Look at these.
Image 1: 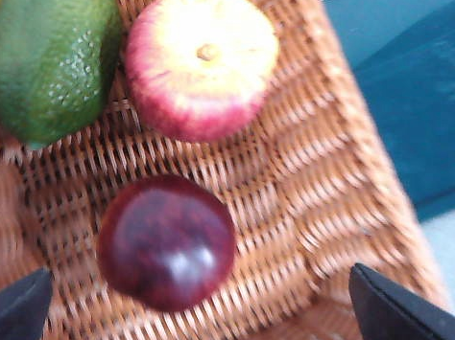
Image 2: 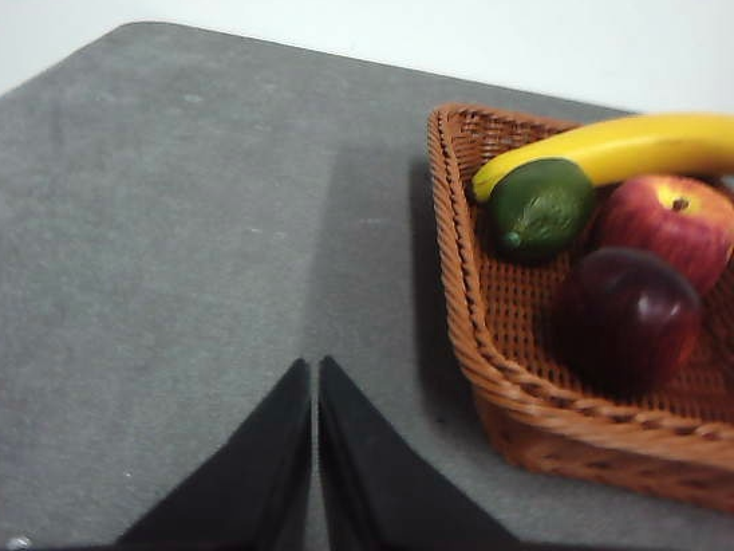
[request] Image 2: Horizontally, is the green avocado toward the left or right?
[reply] Right
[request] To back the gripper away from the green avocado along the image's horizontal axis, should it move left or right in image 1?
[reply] Right
